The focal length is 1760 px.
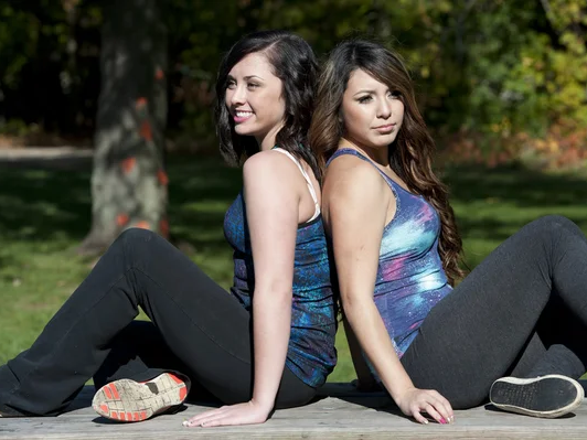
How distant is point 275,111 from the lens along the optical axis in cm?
578

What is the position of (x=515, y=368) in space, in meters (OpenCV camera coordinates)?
(0.75, 0.50, 5.91)

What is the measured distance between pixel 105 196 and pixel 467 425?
10.5 metres

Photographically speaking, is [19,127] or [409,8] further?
[19,127]

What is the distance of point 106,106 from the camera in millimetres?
15605

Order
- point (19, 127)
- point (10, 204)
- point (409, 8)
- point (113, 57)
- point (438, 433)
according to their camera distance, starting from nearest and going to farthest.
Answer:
point (438, 433) → point (113, 57) → point (10, 204) → point (409, 8) → point (19, 127)

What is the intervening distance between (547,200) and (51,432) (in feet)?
57.1

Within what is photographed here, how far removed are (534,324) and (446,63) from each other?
25.2m

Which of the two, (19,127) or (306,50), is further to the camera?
(19,127)

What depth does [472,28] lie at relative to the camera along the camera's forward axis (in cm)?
3141

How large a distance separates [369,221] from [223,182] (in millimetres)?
21439

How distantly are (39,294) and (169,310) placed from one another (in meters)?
7.34

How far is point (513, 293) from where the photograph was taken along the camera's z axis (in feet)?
18.3

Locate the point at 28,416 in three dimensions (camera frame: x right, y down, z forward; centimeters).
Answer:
(-85, 63, 563)

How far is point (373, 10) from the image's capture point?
2873 cm

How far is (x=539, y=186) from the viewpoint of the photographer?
81.6 feet

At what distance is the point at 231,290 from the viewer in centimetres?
594

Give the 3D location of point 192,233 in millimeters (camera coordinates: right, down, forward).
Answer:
(-1029, 135, 17950)

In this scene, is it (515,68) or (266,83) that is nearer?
(266,83)

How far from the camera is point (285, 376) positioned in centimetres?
560

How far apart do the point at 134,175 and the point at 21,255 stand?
4.35ft

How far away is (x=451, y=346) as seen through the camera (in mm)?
5569

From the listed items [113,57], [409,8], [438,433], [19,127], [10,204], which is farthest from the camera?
[19,127]
